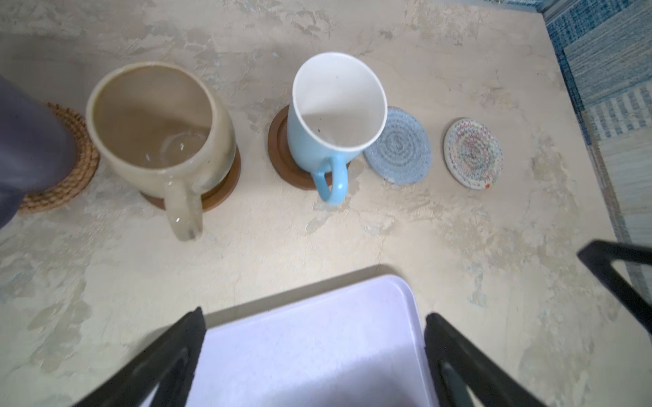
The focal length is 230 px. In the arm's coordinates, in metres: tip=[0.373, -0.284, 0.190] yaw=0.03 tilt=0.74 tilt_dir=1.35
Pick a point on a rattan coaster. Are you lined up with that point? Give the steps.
Rattan coaster: pixel (83, 171)
Where the gripper would land if lowered vertically: (277, 284)
Error right in the picture: about -0.200 m
Error up in the picture: about 0.108 m
Picture right, in the arm's axes = (cos(yaw), sin(yaw)) = (cos(0.03), sin(0.03)) = (1.000, 0.030)
Picture up, in the arm's axes = (-sin(yaw), cos(yaw)) = (-0.030, 1.000)
Move = error right * picture right + error up * picture up = -0.200 * (1.000, 0.030) + 0.108 * (-0.030, 1.000) = (-0.203, 0.102) m
Target = tip + move = (0.373, -0.284) + (-0.203, 0.102) = (0.170, -0.182) m
Distance to move = sqrt((-0.203)^2 + 0.102^2) = 0.227 m
Lined up (within 0.02 m)? 0.227 >= 0.02, so no
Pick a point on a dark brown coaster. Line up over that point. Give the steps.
Dark brown coaster: pixel (282, 155)
Where the gripper would land if lowered vertically: (277, 284)
Error right in the picture: about 0.000 m
Error up in the picture: about 0.139 m
Picture right, in the arm's axes = (cos(yaw), sin(yaw)) = (cos(0.03), sin(0.03)) = (1.000, 0.030)
Picture up, in the arm's axes = (-sin(yaw), cos(yaw)) = (-0.030, 1.000)
Move = error right * picture right + error up * picture up = 0.000 * (1.000, 0.030) + 0.139 * (-0.030, 1.000) = (-0.004, 0.139) m
Target = tip + move = (0.373, -0.284) + (-0.004, 0.139) = (0.369, -0.145) m
Distance to move = sqrt((-0.004)^2 + 0.139^2) = 0.139 m
Lined up already (within 0.02 m)? 0.139 >= 0.02, so no
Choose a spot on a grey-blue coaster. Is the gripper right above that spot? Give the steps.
Grey-blue coaster: pixel (402, 152)
Where the gripper would land if lowered vertically: (277, 284)
Error right in the picture: about 0.167 m
Error up in the picture: about 0.161 m
Picture right, in the arm's axes = (cos(yaw), sin(yaw)) = (cos(0.03), sin(0.03)) = (1.000, 0.030)
Picture up, in the arm's axes = (-sin(yaw), cos(yaw)) = (-0.030, 1.000)
Move = error right * picture right + error up * picture up = 0.167 * (1.000, 0.030) + 0.161 * (-0.030, 1.000) = (0.162, 0.166) m
Target = tip + move = (0.373, -0.284) + (0.162, 0.166) = (0.535, -0.118) m
Distance to move = sqrt(0.162^2 + 0.166^2) = 0.232 m
Lined up (within 0.02 m)? 0.232 >= 0.02, so no
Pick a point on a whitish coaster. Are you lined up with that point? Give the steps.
Whitish coaster: pixel (472, 155)
Where the gripper would land if lowered vertically: (277, 284)
Error right in the picture: about 0.288 m
Error up in the picture: about 0.166 m
Picture right, in the arm's axes = (cos(yaw), sin(yaw)) = (cos(0.03), sin(0.03)) = (1.000, 0.030)
Picture up, in the arm's axes = (-sin(yaw), cos(yaw)) = (-0.030, 1.000)
Move = error right * picture right + error up * picture up = 0.288 * (1.000, 0.030) + 0.166 * (-0.030, 1.000) = (0.283, 0.175) m
Target = tip + move = (0.373, -0.284) + (0.283, 0.175) = (0.656, -0.109) m
Distance to move = sqrt(0.283^2 + 0.175^2) = 0.333 m
Lined up (within 0.02 m)? 0.333 >= 0.02, so no
